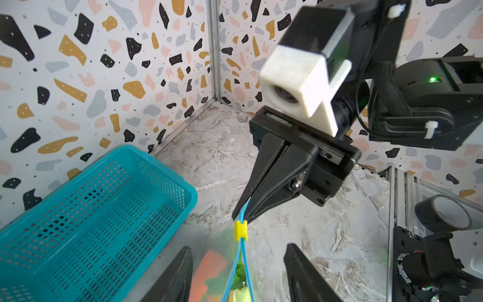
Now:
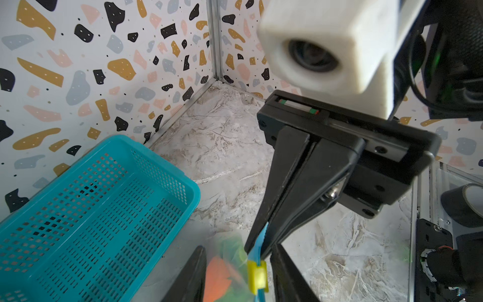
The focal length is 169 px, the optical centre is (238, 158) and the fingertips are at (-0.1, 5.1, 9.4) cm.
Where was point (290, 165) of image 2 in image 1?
[269, 159]
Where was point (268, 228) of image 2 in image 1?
[250, 201]
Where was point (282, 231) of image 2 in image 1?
[259, 205]
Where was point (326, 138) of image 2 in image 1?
[295, 143]
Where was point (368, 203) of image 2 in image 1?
[321, 194]
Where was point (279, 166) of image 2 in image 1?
[261, 159]
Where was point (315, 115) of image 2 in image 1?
[289, 128]
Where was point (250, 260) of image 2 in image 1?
[236, 221]
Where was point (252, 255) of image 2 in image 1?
[238, 218]
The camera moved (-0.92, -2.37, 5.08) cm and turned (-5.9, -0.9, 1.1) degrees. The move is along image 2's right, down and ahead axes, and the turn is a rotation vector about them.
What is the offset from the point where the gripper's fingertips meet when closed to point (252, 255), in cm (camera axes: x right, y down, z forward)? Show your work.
Match in image 1: (238, 218)
Lens distortion: small
Corrected for the turn = (238, 218) rotated by (5.9, 0.9, -1.1) degrees = (242, 199)
Disparity in y = 199 - 255 = -56 px
Pixels from centre = 199 - 158 = 41 px
Depth = (focal length × move down - pixels from centre × move ahead) / disparity = (169 × (-2.37) - 41 × 5.08) / (-56) = (-400.53 - 208.28) / (-56) = -608.81 / (-56) = 10.9 cm
Right of the camera ≈ 0.9 cm
Down from the camera ≈ 5.8 cm
Offset = (right, down, depth) - fingertips = (0.9, 5.8, 10.9) - (-0.1, 5.1, 9.4) = (1.0, 0.7, 1.5) cm
Between the fingers? maybe
